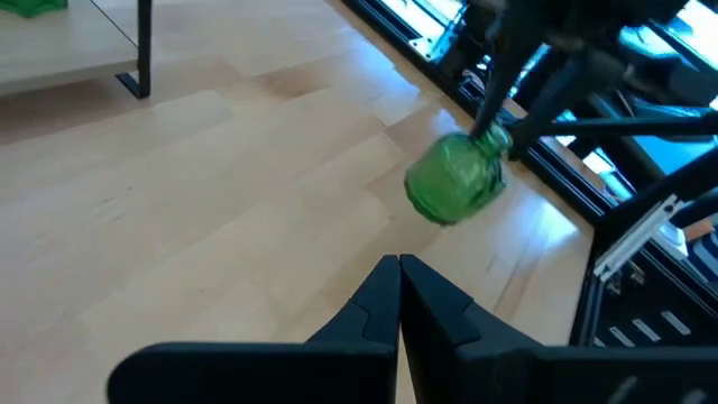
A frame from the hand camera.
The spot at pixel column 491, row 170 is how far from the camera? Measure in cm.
About 26.4 cm
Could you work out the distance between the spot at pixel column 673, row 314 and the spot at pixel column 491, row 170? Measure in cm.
About 53.9 cm
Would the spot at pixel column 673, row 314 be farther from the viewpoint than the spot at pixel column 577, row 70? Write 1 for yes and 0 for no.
1
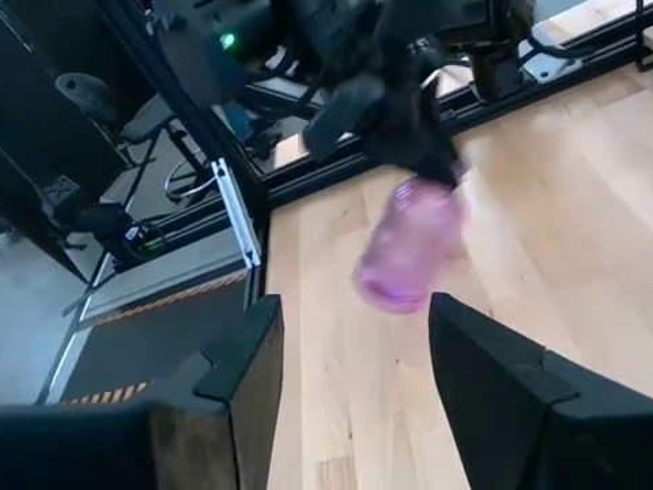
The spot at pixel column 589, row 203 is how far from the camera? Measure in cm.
About 42.3 cm
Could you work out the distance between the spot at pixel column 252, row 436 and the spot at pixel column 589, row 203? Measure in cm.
About 44.1 cm
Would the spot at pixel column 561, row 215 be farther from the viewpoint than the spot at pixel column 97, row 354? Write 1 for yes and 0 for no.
0
